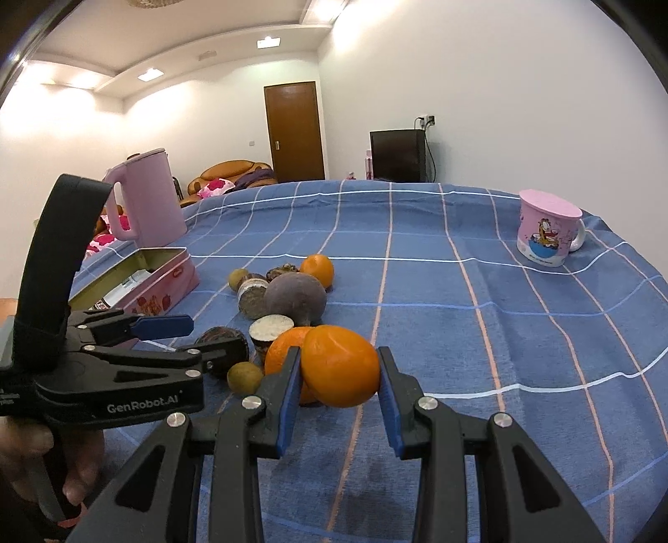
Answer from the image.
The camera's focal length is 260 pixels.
If this photo were mirrored side-to-side, on which side of centre would the pink tin at (175, 278) be: left or right?
1. right 2. left
1
If this photo were printed and then turned round through a half circle, which side would the pink tin at (175, 278) be on, left or right?
1. right 2. left
1
